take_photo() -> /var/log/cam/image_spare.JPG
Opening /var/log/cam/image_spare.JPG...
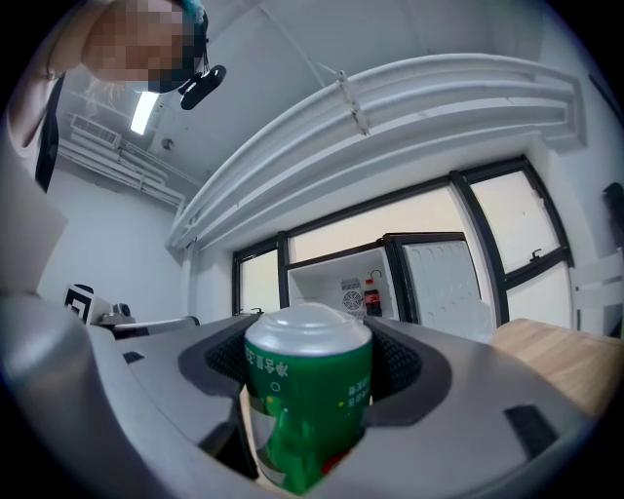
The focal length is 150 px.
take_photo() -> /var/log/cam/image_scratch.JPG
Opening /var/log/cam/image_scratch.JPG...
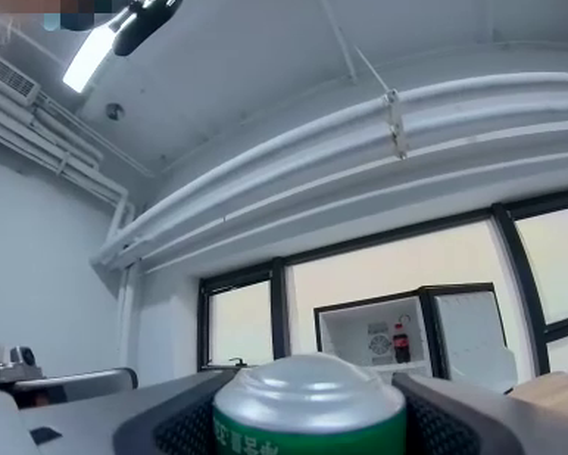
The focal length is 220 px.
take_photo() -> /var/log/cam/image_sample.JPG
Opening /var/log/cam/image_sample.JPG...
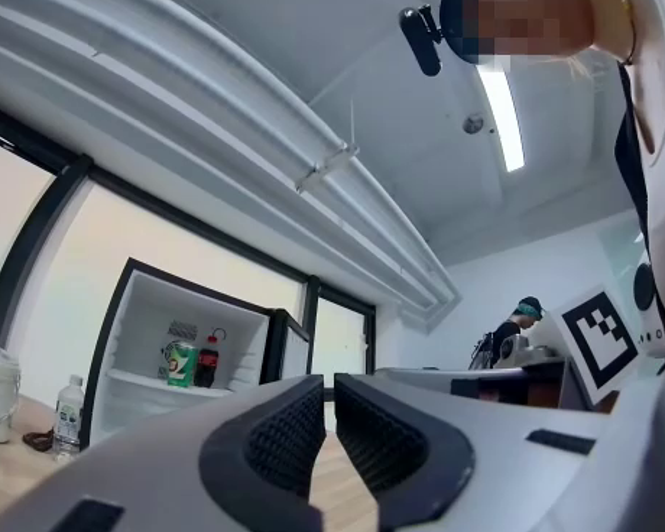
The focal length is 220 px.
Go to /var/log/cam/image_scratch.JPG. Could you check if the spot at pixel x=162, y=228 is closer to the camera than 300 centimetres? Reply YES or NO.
YES.

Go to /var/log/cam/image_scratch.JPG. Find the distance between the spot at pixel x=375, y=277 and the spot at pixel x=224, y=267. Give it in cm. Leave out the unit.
125.8

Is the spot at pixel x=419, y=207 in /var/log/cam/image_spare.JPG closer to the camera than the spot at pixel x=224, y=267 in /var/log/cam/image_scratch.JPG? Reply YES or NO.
YES.

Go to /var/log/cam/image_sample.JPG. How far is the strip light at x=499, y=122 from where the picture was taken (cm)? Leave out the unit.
132.3

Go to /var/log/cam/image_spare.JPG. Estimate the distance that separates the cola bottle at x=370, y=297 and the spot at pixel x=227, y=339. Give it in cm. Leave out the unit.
55.6

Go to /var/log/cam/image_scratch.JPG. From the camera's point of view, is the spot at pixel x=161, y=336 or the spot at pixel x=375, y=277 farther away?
spot at pixel x=161, y=336

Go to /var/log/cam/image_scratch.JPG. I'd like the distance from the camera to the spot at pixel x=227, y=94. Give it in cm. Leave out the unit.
204.2

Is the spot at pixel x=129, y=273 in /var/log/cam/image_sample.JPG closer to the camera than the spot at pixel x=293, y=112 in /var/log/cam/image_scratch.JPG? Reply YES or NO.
YES.

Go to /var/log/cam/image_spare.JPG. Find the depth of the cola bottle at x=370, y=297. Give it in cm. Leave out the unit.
53.1

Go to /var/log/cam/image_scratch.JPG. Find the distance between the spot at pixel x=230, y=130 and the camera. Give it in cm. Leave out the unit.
232.2

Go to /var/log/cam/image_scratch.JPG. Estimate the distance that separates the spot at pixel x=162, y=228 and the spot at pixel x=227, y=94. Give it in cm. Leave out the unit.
136.5

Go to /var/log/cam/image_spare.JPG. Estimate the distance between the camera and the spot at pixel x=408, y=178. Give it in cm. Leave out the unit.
92.1

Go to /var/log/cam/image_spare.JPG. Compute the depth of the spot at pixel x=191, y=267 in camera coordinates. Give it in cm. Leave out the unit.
187.4

